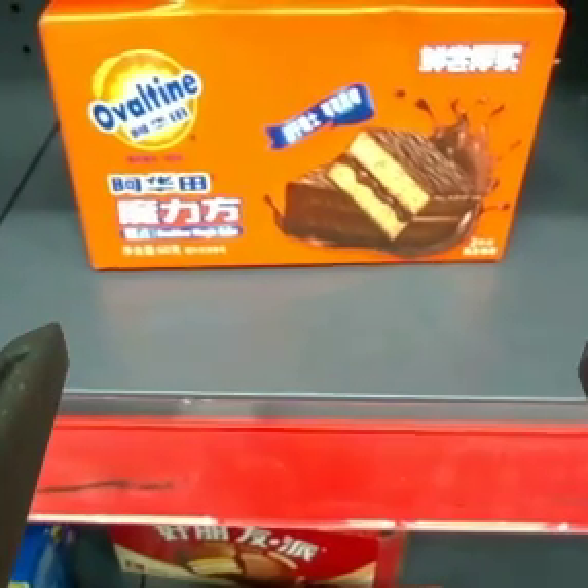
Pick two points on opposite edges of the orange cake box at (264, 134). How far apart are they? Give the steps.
True size ≈ 17.1 cm
Edges: (62, 134), (533, 134)
Apparent size = 533 - 62 = 471 px
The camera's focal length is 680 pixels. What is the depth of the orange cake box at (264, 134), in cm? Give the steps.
Depth = focal length · true size / apparent size = 680 · 17.1 / 471 = 24.7 cm
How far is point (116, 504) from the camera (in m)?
0.24
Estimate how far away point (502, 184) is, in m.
0.26
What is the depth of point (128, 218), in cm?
26.4
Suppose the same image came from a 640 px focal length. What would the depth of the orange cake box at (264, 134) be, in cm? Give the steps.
Depth = focal length · true size / apparent size = 640 · 17.1 / 471 = 23.2 cm
